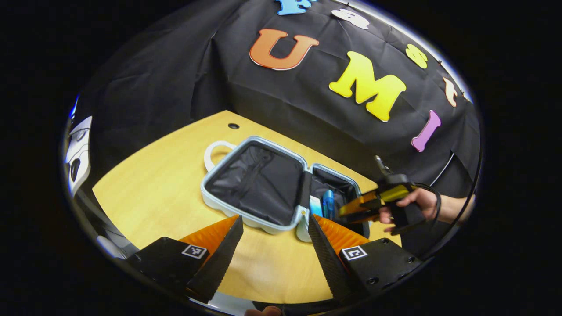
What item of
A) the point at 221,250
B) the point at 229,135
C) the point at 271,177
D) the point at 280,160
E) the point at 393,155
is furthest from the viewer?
the point at 393,155

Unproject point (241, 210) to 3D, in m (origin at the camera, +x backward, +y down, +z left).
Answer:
(-0.239, 0.107, 0.072)

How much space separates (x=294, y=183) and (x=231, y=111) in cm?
56.6

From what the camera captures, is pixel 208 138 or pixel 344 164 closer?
pixel 208 138

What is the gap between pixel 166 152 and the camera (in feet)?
0.973

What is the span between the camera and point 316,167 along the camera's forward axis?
471mm

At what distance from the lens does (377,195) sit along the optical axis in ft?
0.766

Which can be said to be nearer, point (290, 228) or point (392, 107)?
point (290, 228)

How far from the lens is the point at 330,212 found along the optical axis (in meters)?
0.368

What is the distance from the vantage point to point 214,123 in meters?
0.521

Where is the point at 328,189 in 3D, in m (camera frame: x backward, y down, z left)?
(-0.463, 0.121, -0.172)

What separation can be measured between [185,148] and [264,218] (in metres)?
0.321

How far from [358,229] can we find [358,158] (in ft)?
1.534

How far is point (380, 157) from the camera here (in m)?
0.622

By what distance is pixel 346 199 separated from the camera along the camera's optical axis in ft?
1.498

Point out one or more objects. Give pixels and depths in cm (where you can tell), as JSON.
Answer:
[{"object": "suitcase", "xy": [239, 206], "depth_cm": 24.4}, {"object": "wooden table", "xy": [145, 184]}]

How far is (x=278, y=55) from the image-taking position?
0.475 meters

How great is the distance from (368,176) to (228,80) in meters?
0.985
